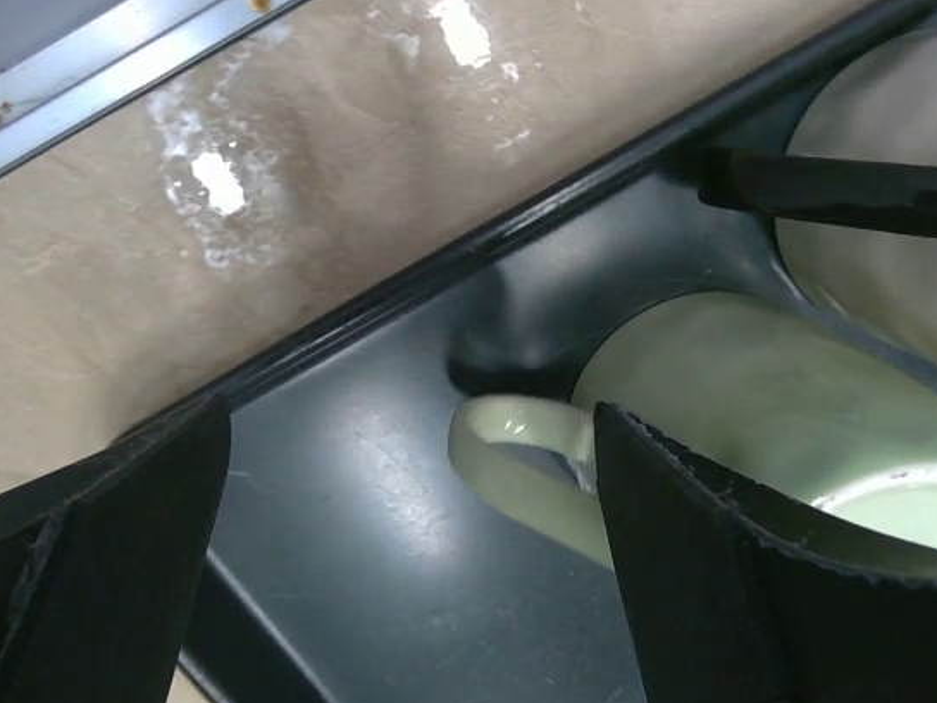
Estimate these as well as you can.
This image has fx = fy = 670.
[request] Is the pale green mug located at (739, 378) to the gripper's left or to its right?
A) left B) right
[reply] B)
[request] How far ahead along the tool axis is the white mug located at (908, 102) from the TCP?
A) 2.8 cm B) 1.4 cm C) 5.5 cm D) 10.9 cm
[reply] C)
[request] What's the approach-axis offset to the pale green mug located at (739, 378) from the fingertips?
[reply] 0.9 cm
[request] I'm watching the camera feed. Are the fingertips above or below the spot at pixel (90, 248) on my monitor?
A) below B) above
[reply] A)
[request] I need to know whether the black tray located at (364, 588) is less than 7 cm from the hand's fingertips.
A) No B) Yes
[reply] A)
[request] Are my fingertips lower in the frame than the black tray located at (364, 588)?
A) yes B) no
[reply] B)
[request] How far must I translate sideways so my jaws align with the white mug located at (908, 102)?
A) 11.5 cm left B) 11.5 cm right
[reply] B)
